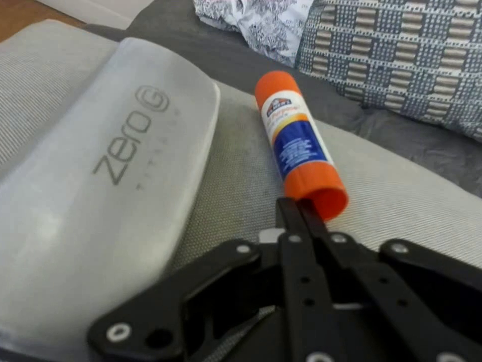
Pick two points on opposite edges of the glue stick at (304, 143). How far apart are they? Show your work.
Physical size ≈ 2.6 cm
Edge pixels: (275, 157), (321, 136)
Size in the image = sqrt((321 - 275)^2 + (157 - 136)^2) = 51 px
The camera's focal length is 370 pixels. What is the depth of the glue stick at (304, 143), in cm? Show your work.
Distance = focal length * physical size / size in the image = 370 * 2.6 / 51 = 18.9 cm
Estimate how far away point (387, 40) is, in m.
0.555
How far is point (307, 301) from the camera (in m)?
0.088
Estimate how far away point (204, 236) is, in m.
0.161
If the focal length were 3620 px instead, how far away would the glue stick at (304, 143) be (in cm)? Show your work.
Distance = focal length * physical size / size in the image = 3620 * 2.6 / 51 = 184.5 cm
